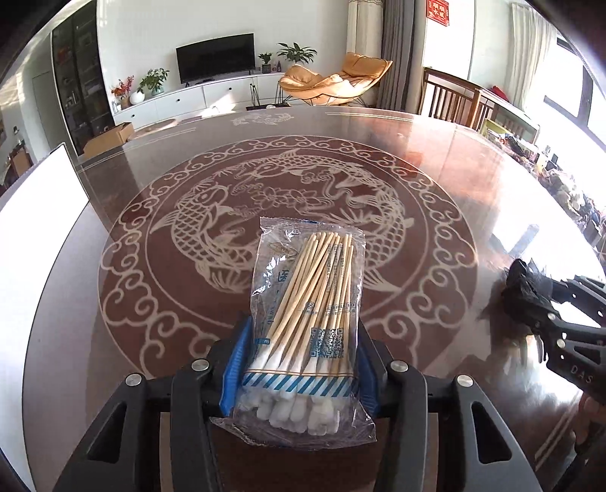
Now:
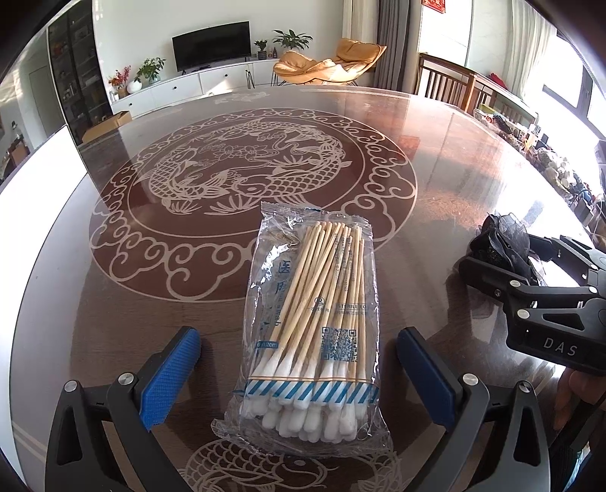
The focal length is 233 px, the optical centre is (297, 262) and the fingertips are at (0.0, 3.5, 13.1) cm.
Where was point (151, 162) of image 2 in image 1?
[169, 200]
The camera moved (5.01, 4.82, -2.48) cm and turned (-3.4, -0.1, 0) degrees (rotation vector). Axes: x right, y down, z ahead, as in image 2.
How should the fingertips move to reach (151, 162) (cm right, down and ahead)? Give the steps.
In image 1: (169, 200)
Lens distortion: too large to triangulate
Depth ~ 22.6 cm
Right of the camera ~ -17.9 cm
Down from the camera ~ -12.3 cm
Offset = (right, down, depth) - fingertips = (-17.9, -12.3, 22.6) - (0.0, 3.5, 13.1) = (-17.9, -15.8, 9.5) cm
Between the fingers? no
